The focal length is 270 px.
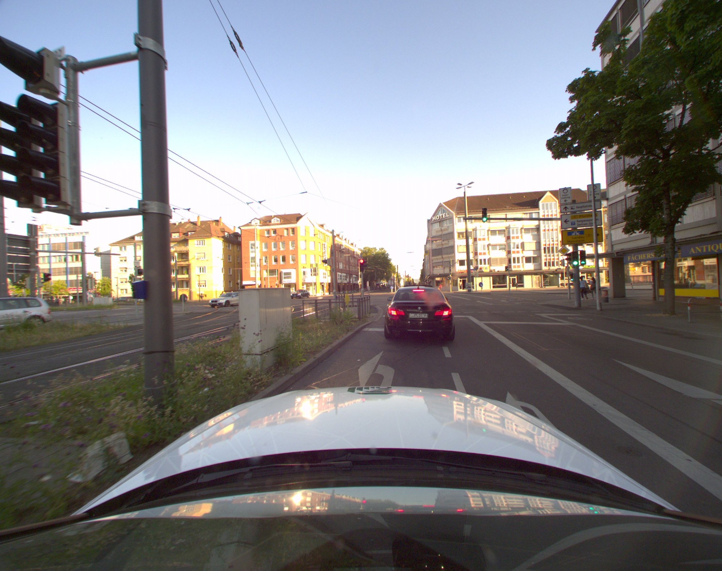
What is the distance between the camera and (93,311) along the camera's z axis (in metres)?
30.3

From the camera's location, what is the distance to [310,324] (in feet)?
34.9

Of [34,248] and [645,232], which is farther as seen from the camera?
[34,248]

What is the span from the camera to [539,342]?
22.4 feet

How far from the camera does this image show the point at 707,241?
11468 millimetres

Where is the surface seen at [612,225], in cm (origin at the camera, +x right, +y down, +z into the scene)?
(1761, -410, 1933)

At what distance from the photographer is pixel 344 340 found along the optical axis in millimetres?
7065

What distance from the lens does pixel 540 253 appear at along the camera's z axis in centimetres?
5600

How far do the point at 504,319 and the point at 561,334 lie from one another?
142 inches

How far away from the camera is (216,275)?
65.5 m

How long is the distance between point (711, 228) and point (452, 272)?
45.8 m

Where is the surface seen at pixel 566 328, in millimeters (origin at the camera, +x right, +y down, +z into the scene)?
(6701, 1468, 9008)

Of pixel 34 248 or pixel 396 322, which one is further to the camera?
pixel 34 248

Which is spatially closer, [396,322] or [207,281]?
[396,322]

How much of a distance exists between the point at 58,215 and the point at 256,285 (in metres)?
51.6

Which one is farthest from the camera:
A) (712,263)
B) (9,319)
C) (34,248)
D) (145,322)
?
(34,248)

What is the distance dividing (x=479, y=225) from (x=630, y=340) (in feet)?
179

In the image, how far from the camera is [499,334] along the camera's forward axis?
8.03m

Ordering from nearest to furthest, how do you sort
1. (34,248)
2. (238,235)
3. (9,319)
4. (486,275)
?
(9,319) → (34,248) → (486,275) → (238,235)

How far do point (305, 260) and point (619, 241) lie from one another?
5605 cm

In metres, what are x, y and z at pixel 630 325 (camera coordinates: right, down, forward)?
(9.18, 1.43, 9.37)

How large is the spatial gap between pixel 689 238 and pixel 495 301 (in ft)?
37.1

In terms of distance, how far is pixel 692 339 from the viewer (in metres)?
7.09
